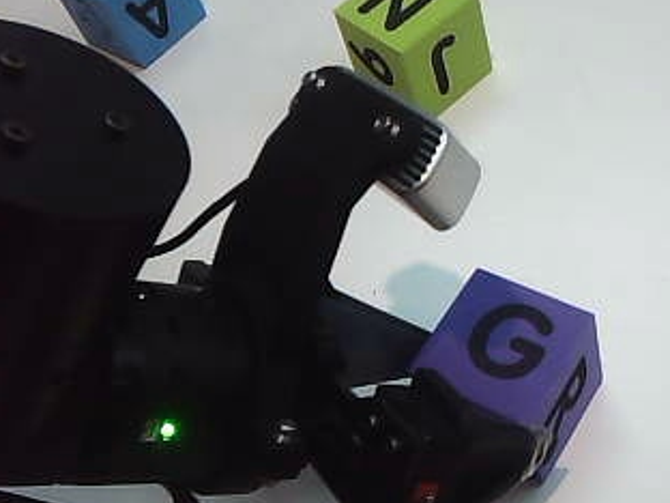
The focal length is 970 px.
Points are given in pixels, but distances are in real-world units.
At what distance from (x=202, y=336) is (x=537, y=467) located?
143mm

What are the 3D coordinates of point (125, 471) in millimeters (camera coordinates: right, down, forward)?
(-55, 59, 268)

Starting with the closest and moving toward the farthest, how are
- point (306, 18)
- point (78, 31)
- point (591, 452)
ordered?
point (591, 452), point (306, 18), point (78, 31)

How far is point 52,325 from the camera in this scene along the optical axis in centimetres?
21.8

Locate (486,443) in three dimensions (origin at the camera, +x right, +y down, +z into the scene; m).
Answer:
(0.044, 0.057, 0.283)

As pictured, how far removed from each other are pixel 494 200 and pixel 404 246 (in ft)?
0.155

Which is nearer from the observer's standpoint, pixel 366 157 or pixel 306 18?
pixel 366 157

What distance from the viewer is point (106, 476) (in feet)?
0.879

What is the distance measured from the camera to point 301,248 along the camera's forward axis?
28.0 centimetres

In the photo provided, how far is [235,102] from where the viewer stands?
0.536 meters

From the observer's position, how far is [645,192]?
42.9cm

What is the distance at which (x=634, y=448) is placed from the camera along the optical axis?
361 mm

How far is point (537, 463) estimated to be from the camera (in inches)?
13.45

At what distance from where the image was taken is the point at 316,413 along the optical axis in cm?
28.4

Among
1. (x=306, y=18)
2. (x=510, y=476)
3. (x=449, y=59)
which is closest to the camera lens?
(x=510, y=476)

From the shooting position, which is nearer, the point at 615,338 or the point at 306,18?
the point at 615,338

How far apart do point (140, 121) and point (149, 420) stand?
0.082m

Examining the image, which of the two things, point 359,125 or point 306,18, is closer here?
point 359,125

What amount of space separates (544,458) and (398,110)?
151 mm

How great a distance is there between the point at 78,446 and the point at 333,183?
9.5 centimetres

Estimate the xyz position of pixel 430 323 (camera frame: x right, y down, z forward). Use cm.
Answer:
(4.1, 3.1, 42.0)

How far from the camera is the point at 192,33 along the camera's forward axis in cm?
57.9

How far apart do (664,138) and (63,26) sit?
1.194 ft
